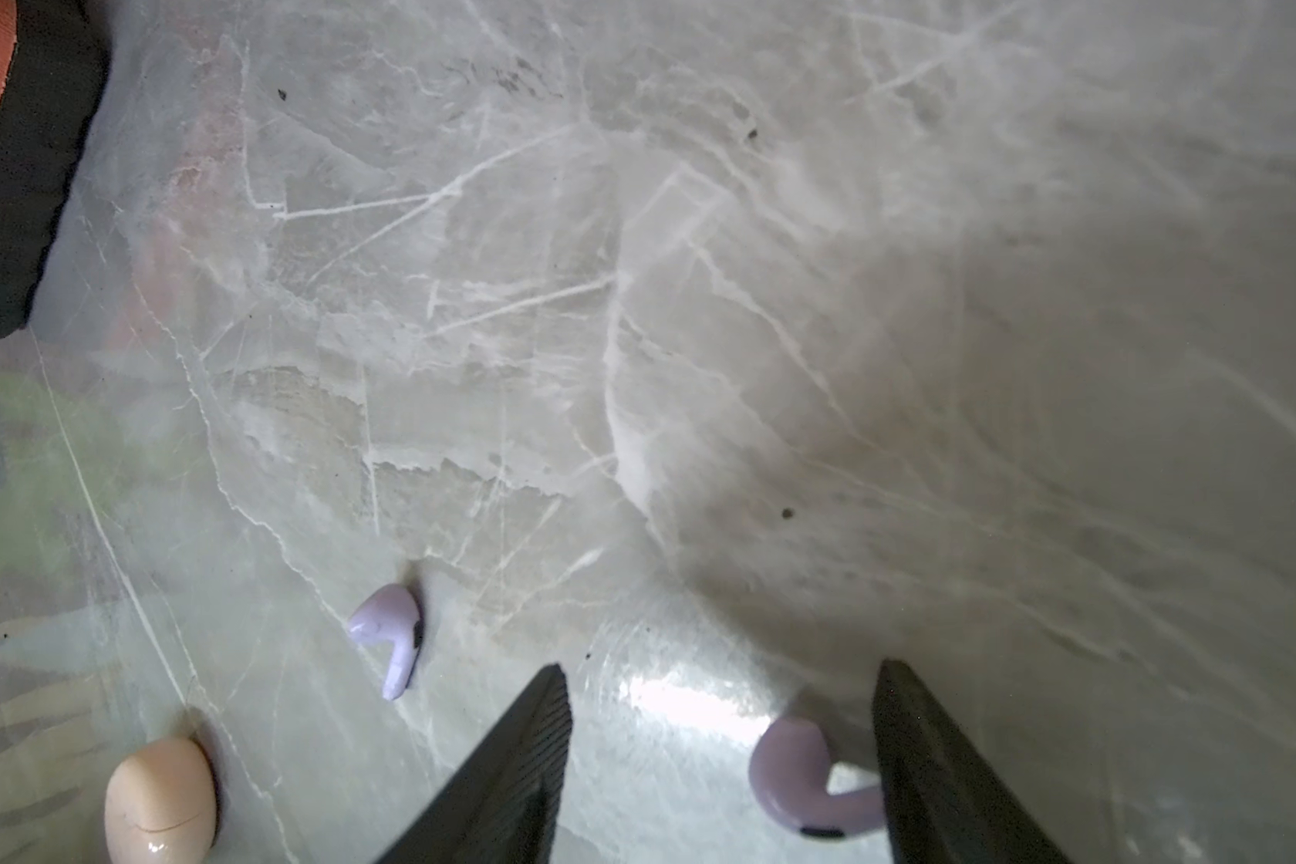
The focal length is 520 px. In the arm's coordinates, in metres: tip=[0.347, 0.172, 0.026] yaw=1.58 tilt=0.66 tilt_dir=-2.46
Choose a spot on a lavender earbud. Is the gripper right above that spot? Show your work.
Lavender earbud: at (793, 781)
Spot straight below the gripper: (749, 659)
Gap right in the picture ≈ 0.012 m
Gap up in the picture ≈ -0.016 m
Picture right, in the arm's axes = (cos(yaw), sin(yaw)) = (cos(1.58), sin(1.58)) = (-0.009, 1.000)
Picture up, in the arm's axes = (-sin(yaw), cos(yaw)) = (-1.000, -0.009)
Move = gap right × picture right + gap up × picture up = 0.012 × (-0.009, 1.000) + (-0.016) × (-1.000, -0.009) = (0.016, 0.012) m
New position = tip + move = (0.347, 0.172) + (0.016, 0.012) = (0.363, 0.184) m
Length of the move = √(0.016² + 0.012²) = 0.02000 m
Lined up (within 0.02 m)? 0.02000 ≥ 0.02, so no
